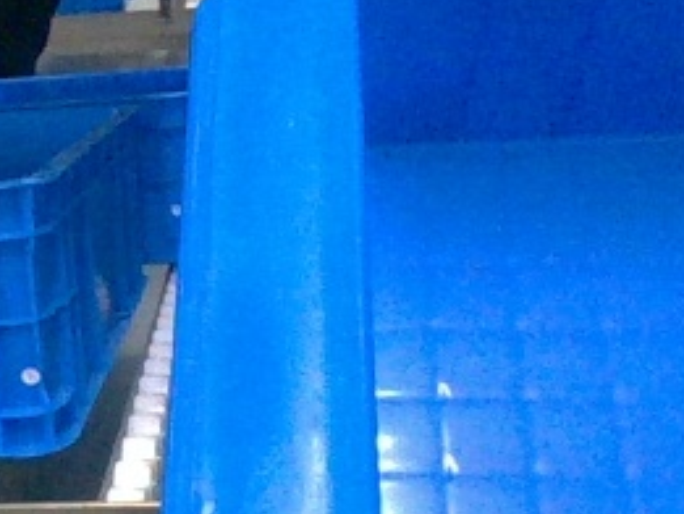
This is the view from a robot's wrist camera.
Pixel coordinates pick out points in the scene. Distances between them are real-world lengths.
The distance of pixel <499, 27> from pixel <347, 300> is about 8.2 inches.
Relative to pixel <344, 35>, pixel <499, 27> is further back by 6.9 inches.
Straight-line distance, pixel <491, 218> to pixel <245, 61>: 7.5 inches.
